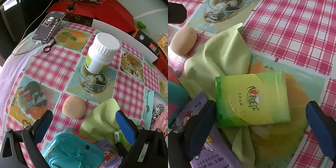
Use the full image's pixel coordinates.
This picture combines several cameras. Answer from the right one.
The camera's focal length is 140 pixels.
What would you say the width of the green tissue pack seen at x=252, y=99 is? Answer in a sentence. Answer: The green tissue pack seen at x=252, y=99 has a width of 2.4 in.
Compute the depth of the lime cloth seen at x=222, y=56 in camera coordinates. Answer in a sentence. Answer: The depth of the lime cloth seen at x=222, y=56 is 6.5 in.
